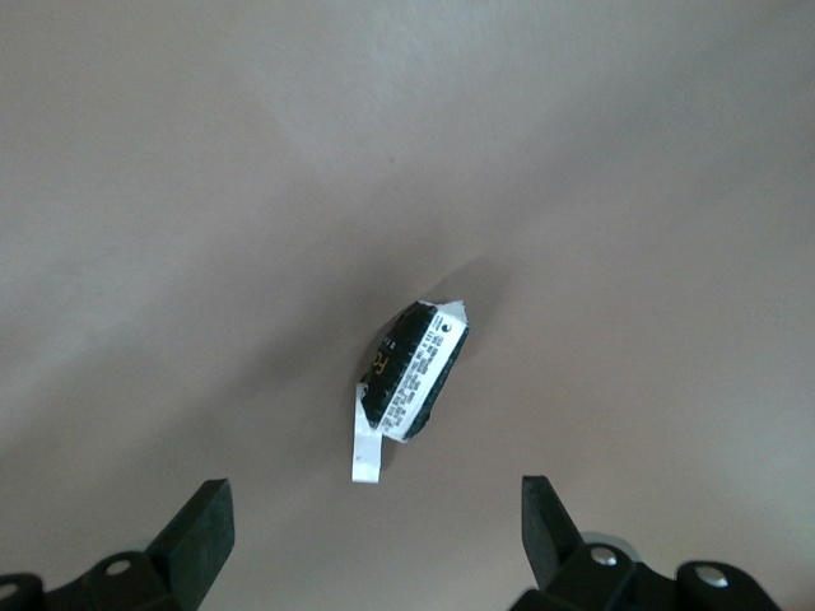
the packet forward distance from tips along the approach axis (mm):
113
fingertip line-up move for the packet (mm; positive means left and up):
[-13, +12]
